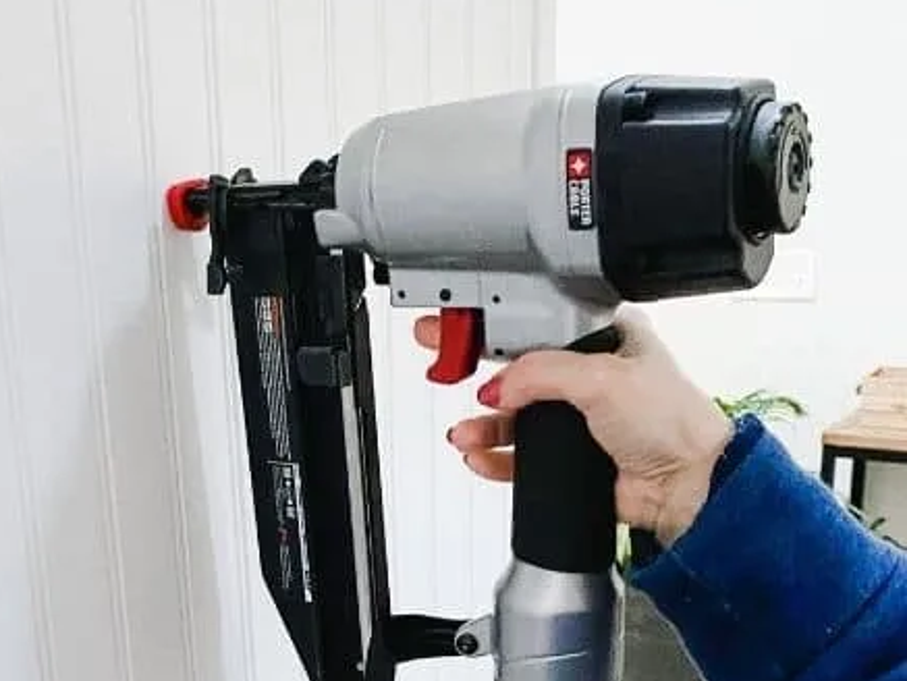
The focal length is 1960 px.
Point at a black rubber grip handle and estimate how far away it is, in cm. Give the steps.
Pixel: (563, 484)
Opposite edges: (561, 571), (578, 341)
Size in pixels = √((578 − 561)² + (571 − 341)²) = 231 px
True size ≈ 9.7 cm
Depth = focal length × true size / size in pixels = 1960 × 9.7 / 231 = 82.3 cm
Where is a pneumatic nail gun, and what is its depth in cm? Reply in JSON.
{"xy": [499, 295], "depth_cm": 78.8}
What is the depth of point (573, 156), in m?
0.741
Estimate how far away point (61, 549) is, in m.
0.819
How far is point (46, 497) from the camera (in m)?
0.808
